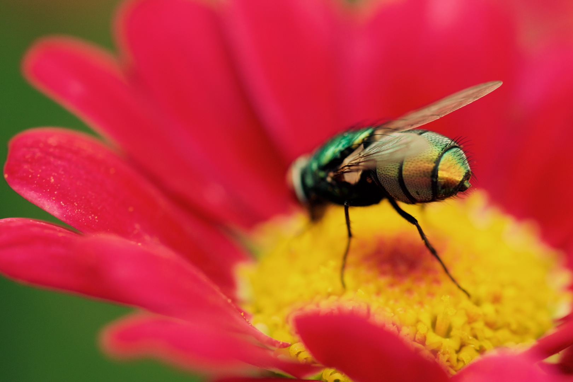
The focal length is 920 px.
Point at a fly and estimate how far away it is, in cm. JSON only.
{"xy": [389, 166], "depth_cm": 3.6}
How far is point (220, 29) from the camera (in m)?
0.049
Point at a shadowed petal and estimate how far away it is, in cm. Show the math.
Location: (127, 122)
Opposite edges: (38, 43), (251, 223)
Apparent size = sqrt((251 - 38)^2 + (223 - 43)^2) = 279 px
Real size ≈ 1.3 cm
Distance from the camera = focal length * real size / apparent size = 920 * 1.3 / 279 = 4.3 cm
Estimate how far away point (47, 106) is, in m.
0.058
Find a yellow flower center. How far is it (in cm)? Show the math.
Location: (410, 277)
Opposite edges: (238, 270), (566, 284)
Apparent size = sqrt((566 - 238)^2 + (284 - 270)^2) = 328 px
Real size ≈ 1.5 cm
Distance from the camera = focal length * real size / apparent size = 920 * 1.5 / 328 = 4.2 cm
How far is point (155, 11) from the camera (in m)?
0.047
